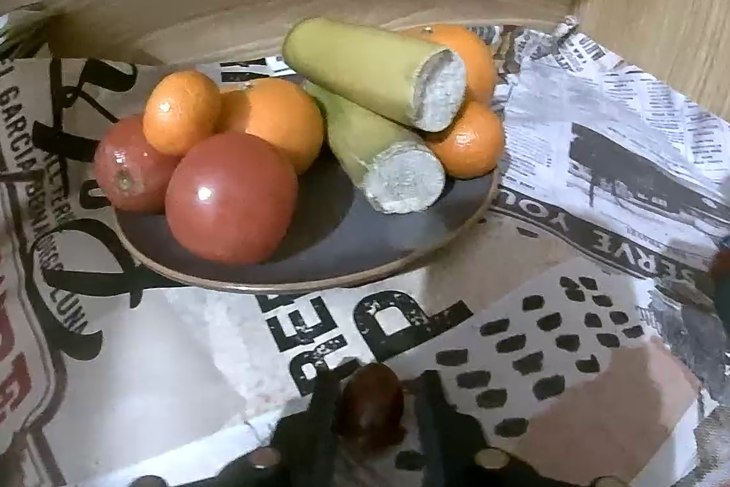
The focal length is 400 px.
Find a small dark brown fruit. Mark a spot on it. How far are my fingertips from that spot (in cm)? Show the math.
Where the fingertips would meet: pixel (378, 386), depth ≈ 13.1 cm
Small dark brown fruit: pixel (371, 407), depth ≈ 11.0 cm
Forward = object depth - fingertip depth = 11.0 - 13.1 = -2.1 cm
Right of the fingertips ≈ -0.2 cm
Down from the fingertips ≈ 0.1 cm
Total distance = √(forward² + right² + down²) = √((-2.1)² + (-0.2)² + 0.1²) = 2.1 cm
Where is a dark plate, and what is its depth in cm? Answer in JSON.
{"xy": [328, 248], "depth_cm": 15.3}
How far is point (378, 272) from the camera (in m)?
0.13
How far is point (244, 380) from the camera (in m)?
0.13
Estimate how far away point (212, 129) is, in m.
0.13
